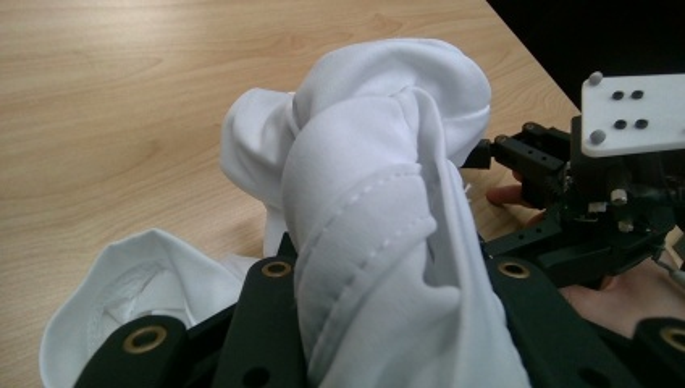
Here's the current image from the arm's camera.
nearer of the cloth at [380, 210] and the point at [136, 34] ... the cloth at [380, 210]
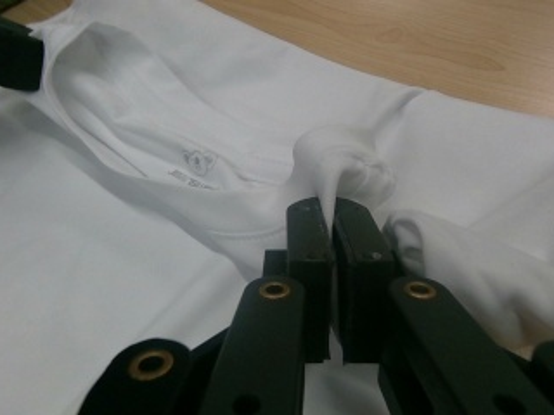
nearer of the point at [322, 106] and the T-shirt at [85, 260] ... the T-shirt at [85, 260]
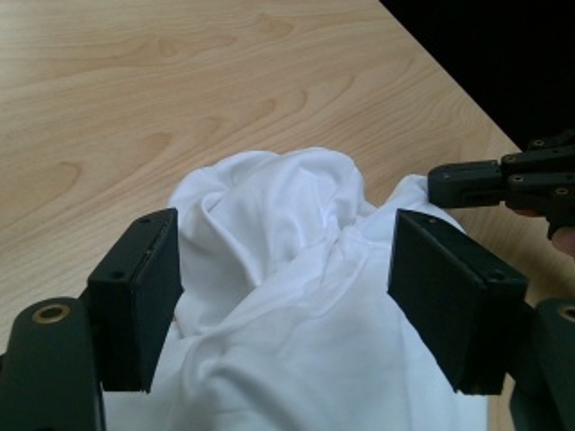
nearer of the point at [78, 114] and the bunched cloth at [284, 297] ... the bunched cloth at [284, 297]
